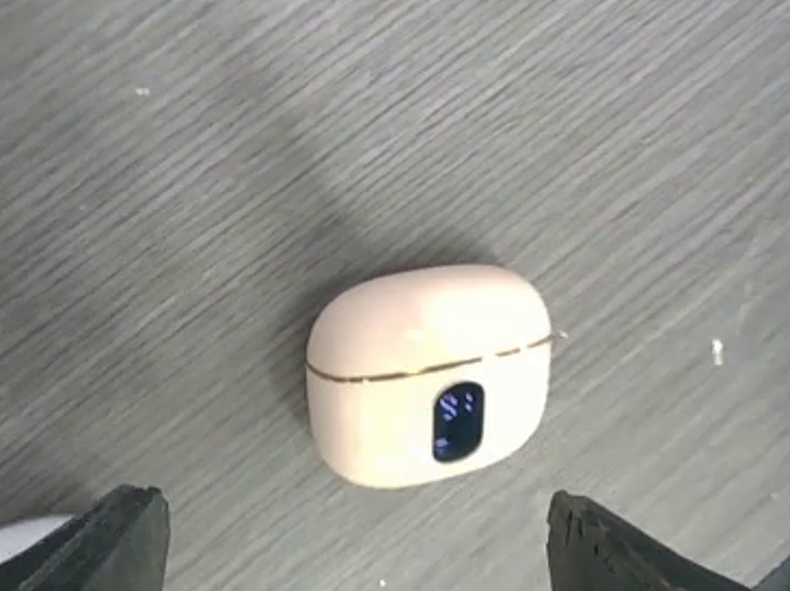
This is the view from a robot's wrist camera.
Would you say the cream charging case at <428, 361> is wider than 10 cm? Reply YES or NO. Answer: NO
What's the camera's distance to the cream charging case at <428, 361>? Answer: It's about 16.4 cm away.
